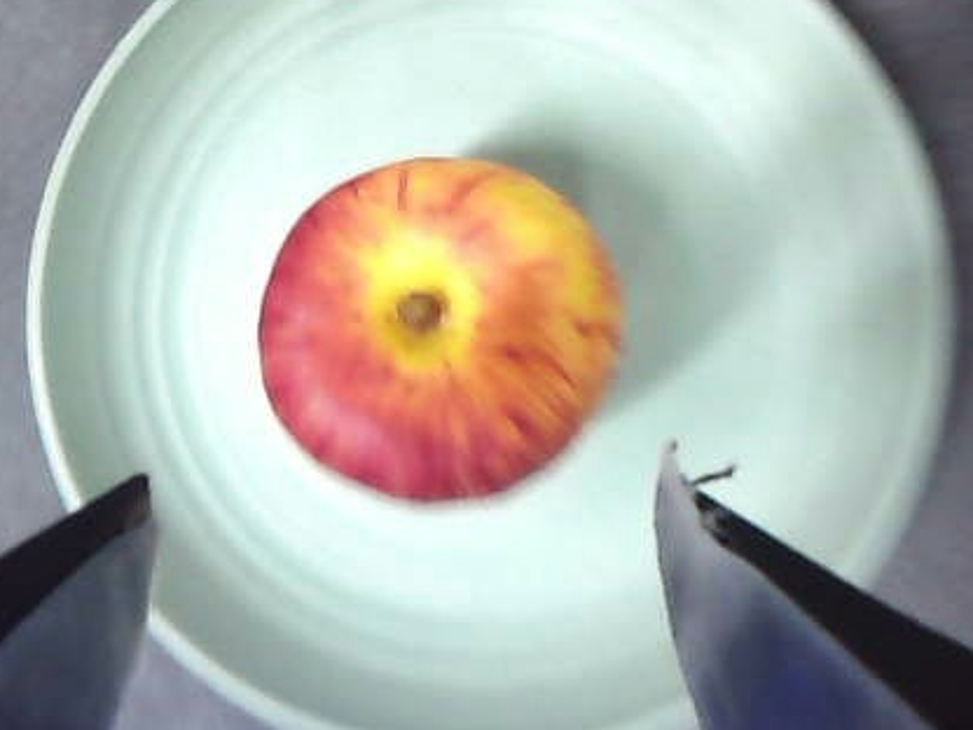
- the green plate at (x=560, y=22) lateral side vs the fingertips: right
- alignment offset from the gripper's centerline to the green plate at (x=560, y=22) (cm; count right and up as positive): (3, 5)
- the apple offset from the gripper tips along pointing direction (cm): 6
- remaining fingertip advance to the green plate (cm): 13
